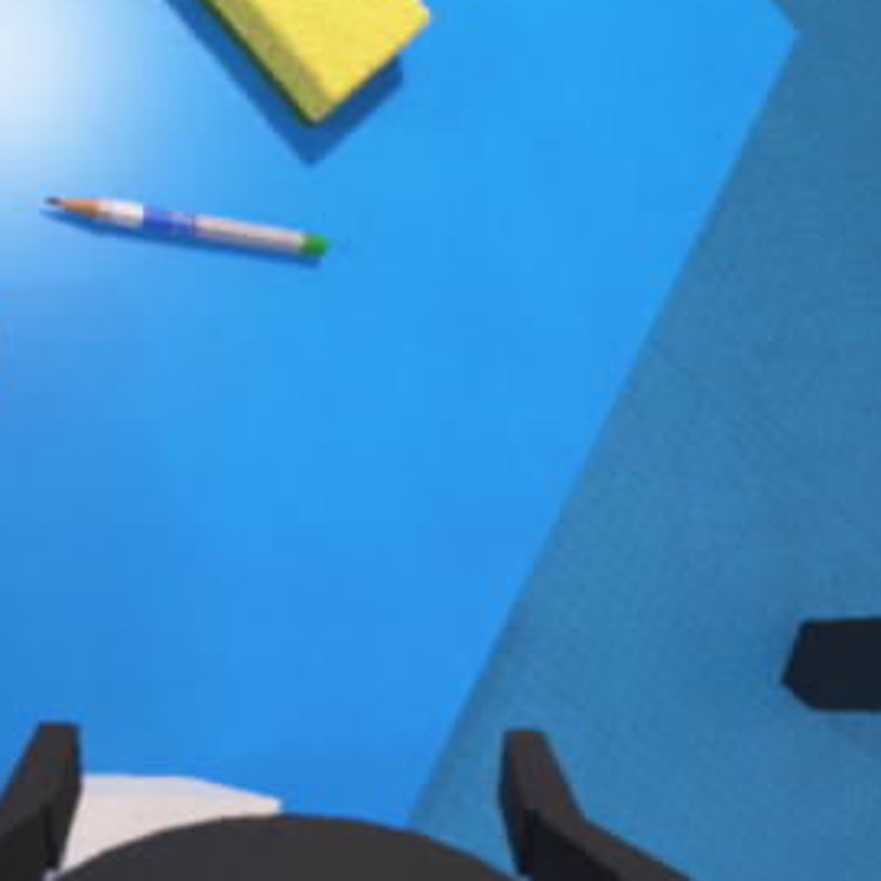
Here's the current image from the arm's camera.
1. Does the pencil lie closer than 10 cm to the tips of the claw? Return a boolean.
false
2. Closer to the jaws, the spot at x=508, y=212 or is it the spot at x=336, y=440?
the spot at x=336, y=440
